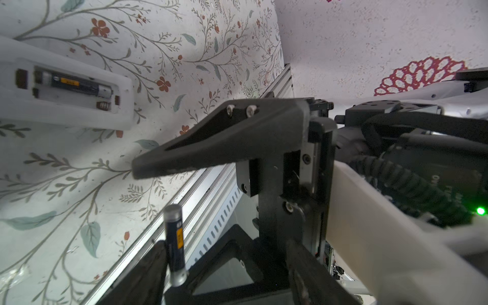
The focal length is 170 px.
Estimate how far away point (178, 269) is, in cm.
9.3
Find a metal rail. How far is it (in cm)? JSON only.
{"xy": [203, 184], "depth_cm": 27.9}
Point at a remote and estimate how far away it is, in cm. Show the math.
Pixel: (66, 116)
Opposite edges: (62, 124), (69, 58)
Size in pixels = √((69 - 62)² + (124 - 58)²) = 66 px
Physical size ≈ 4.8 cm
Distance from the camera = focal length × physical size / size in pixels = 170 × 4.8 / 66 = 12.4 cm
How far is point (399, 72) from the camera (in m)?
0.49
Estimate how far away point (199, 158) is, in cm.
7.3
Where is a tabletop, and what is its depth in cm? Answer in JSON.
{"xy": [66, 184], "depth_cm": 14.6}
